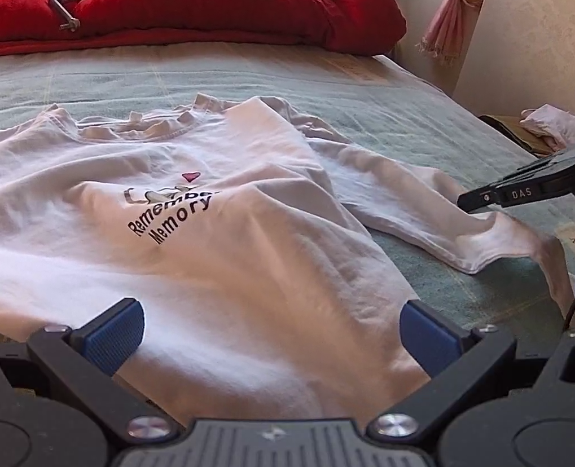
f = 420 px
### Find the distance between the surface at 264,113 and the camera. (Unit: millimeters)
419 mm

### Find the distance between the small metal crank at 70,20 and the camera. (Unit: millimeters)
605 mm

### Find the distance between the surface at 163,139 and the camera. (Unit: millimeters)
396 mm

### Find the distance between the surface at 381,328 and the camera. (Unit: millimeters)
183 mm

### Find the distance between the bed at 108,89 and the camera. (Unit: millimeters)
493 mm

